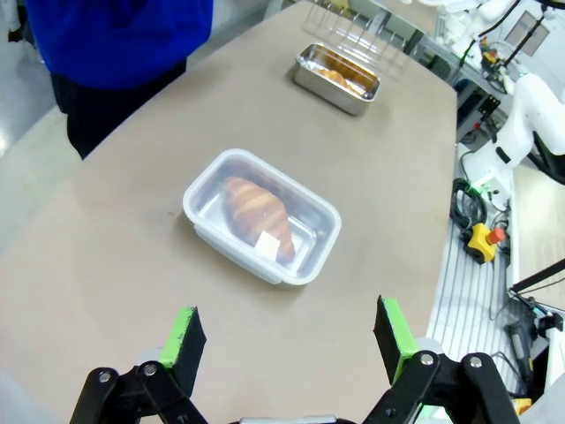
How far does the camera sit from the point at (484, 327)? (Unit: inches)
26.0 in.
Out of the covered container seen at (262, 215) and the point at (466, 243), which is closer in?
The covered container seen at (262, 215).
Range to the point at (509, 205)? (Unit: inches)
34.3 in.
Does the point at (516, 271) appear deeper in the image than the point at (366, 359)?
Yes.
